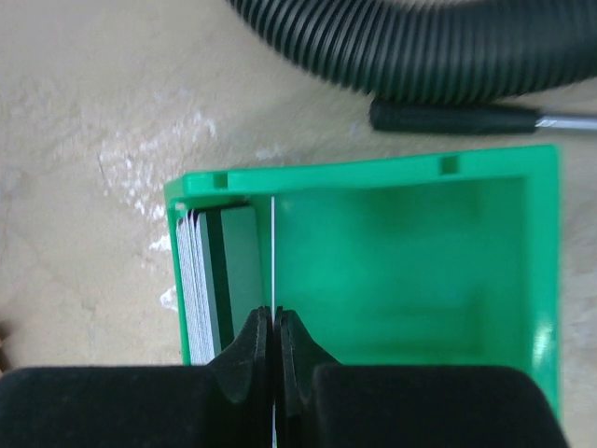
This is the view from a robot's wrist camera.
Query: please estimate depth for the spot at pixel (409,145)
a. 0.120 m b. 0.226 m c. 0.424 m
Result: b.
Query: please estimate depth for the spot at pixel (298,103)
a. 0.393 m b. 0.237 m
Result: b.
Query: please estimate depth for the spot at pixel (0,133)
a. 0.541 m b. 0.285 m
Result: b.
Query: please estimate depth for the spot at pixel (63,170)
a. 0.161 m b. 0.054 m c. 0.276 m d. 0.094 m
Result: c.
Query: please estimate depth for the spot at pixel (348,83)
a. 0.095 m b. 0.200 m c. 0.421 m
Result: b.
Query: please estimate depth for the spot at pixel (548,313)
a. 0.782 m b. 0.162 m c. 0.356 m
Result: b.
